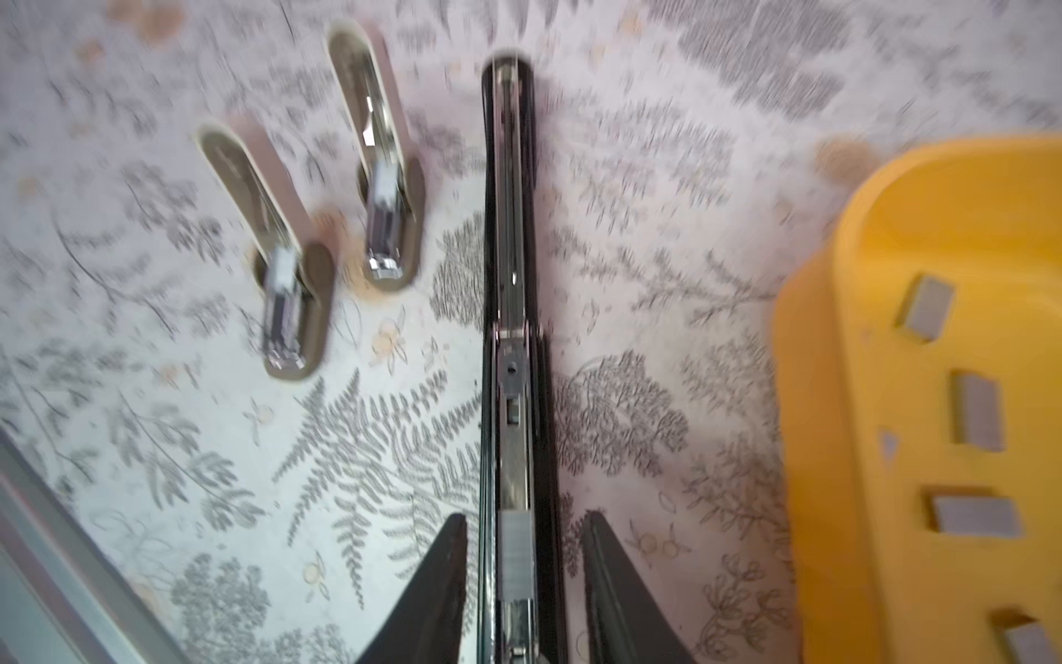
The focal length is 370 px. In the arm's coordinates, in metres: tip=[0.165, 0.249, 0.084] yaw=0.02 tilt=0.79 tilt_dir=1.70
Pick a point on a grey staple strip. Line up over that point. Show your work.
Grey staple strip: at (514, 522)
Where the gripper would land: (533, 509)
Offset right in the picture ~ -0.007 m
Offset up in the picture ~ -0.004 m
Picture right, in the arm's axes = (cos(yaw), sin(yaw)) = (cos(0.02), sin(0.02)) = (1.000, 0.020)
Picture up, in the arm's axes = (-sin(yaw), cos(yaw)) = (-0.020, 1.000)
Move = offset right * picture right + offset up * picture up = -0.007 * (1.000, 0.020) + (-0.004) * (-0.020, 1.000) = (-0.007, -0.004) m
Target = tip + move = (0.165, 0.249) + (-0.007, -0.004) = (0.158, 0.245) m
Length of the move = sqrt((-0.007)**2 + (-0.004)**2) = 0.008 m
Already lined up (within 0.02 m)? 0.008 < 0.02, so yes
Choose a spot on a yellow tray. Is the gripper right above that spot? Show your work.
Yellow tray: at (957, 215)
Where the gripper would land: (533, 509)
Offset right in the picture ~ 0.167 m
Offset up in the picture ~ 0.100 m
Picture right, in the arm's axes = (cos(yaw), sin(yaw)) = (cos(0.02), sin(0.02)) = (1.000, 0.020)
Picture up, in the arm's axes = (-sin(yaw), cos(yaw)) = (-0.020, 1.000)
Move = offset right * picture right + offset up * picture up = 0.167 * (1.000, 0.020) + 0.100 * (-0.020, 1.000) = (0.165, 0.103) m
Target = tip + move = (0.165, 0.249) + (0.165, 0.103) = (0.330, 0.352) m
Length of the move = sqrt(0.165**2 + 0.103**2) = 0.195 m
Lined up (within 0.02 m)? 0.195 >= 0.02, so no
